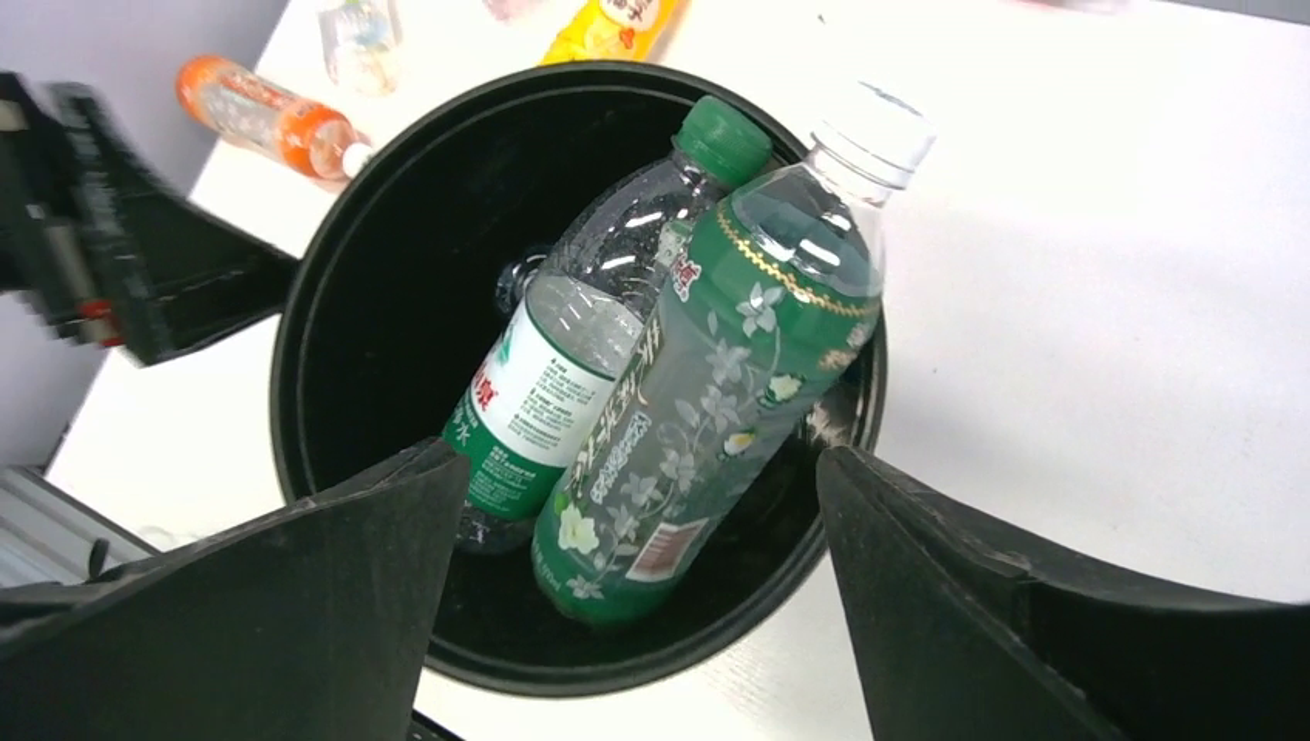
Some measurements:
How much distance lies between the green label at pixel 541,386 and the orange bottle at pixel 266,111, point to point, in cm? 48.8 cm.
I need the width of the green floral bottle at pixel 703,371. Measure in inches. 2.3 in.
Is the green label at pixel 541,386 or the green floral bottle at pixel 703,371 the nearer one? The green floral bottle.
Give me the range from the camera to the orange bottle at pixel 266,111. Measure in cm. 57.5 cm.
